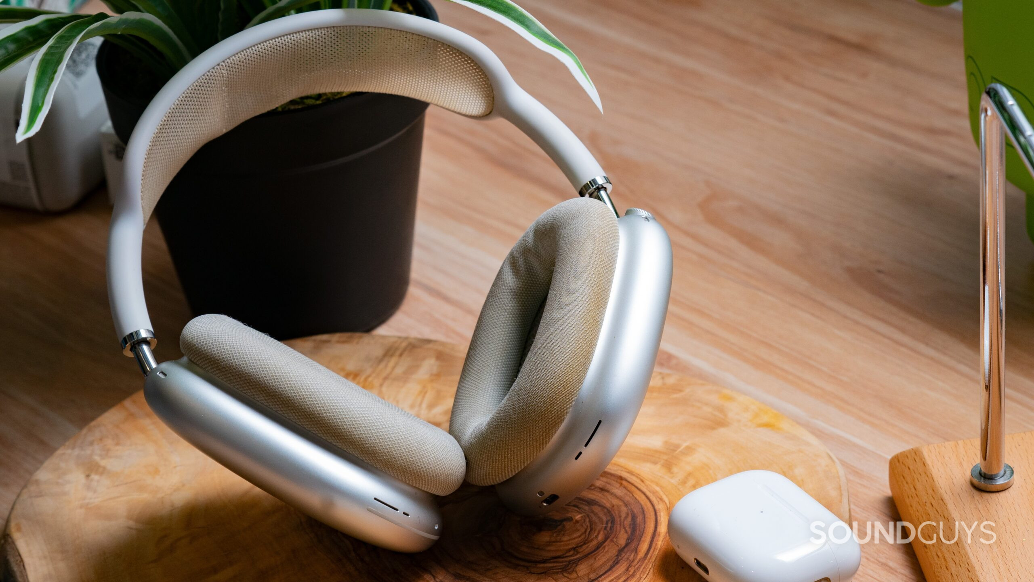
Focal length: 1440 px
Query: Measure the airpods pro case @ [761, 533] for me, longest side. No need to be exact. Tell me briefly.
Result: End to end, the airpods pro case @ [761, 533] spans about 6 centimeters.
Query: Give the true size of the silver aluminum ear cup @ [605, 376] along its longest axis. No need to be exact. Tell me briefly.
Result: The longest measurement of the silver aluminum ear cup @ [605, 376] is around 9 centimeters.
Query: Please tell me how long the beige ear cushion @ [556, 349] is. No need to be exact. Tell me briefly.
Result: The longest visible dimension of the beige ear cushion @ [556, 349] is 9 centimeters.
